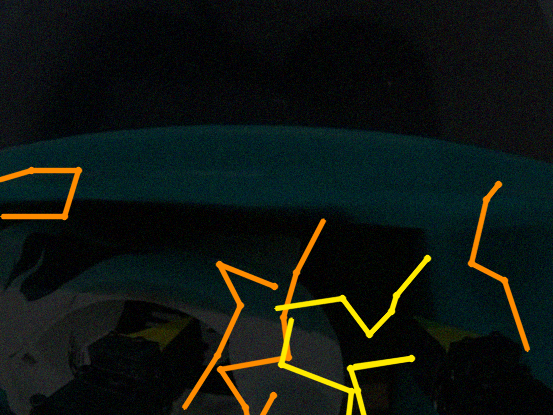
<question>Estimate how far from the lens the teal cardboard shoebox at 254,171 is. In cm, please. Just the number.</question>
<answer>4.4</answer>
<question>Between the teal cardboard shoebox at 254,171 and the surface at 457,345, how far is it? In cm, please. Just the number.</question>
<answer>7.7</answer>
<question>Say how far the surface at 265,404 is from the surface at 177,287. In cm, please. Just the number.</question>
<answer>4.4</answer>
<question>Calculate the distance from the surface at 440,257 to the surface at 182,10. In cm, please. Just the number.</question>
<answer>26.4</answer>
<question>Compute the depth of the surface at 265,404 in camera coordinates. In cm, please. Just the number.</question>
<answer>6.2</answer>
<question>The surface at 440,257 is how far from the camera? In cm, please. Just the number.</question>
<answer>12.8</answer>
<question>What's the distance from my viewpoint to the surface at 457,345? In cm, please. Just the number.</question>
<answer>6.6</answer>
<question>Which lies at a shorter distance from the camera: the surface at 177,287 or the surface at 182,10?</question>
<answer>surface at 177,287</answer>
